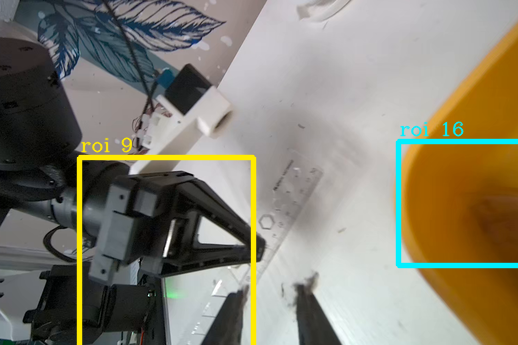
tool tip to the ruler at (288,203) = 6.3 inches
